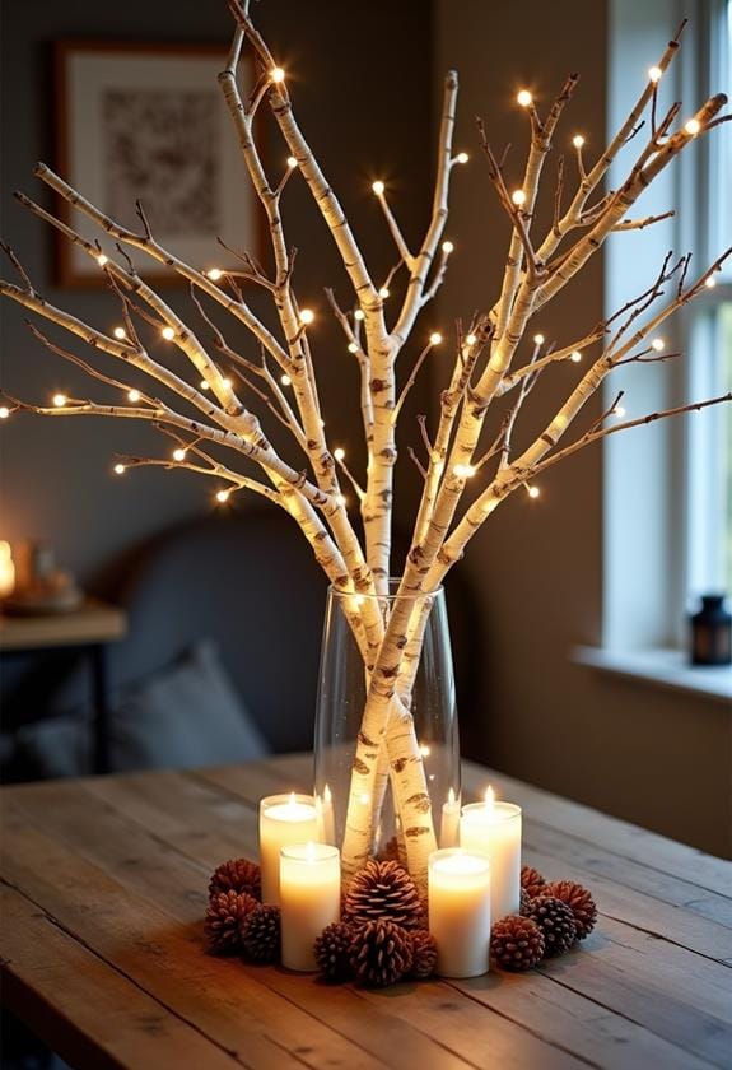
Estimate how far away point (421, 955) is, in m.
1.62
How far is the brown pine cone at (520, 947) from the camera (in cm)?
163.8
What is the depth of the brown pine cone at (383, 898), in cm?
166.3
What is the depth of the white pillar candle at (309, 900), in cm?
163.2
